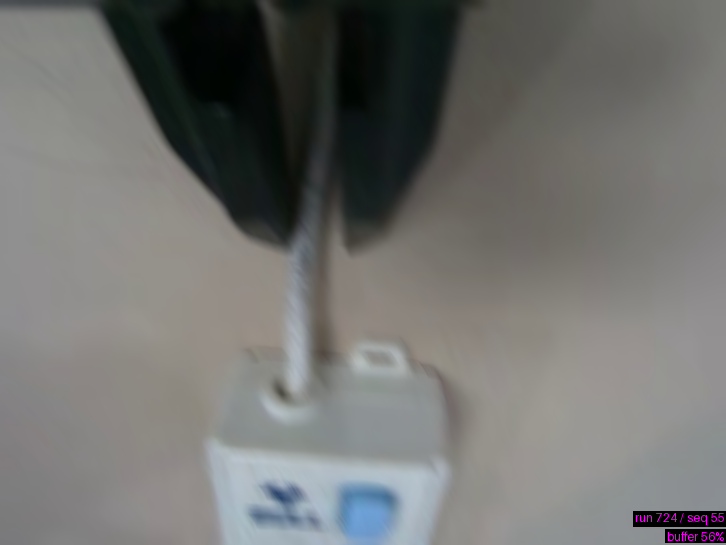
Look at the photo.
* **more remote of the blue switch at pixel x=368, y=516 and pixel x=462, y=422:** pixel x=462, y=422
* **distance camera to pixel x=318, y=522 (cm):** 11.8
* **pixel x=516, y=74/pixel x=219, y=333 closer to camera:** pixel x=516, y=74
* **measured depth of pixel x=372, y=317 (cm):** 12.3
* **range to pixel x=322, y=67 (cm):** 8.1
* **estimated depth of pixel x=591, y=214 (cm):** 10.6
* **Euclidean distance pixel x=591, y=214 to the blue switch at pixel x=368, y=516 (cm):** 9.1
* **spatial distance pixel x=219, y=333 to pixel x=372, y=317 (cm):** 4.4
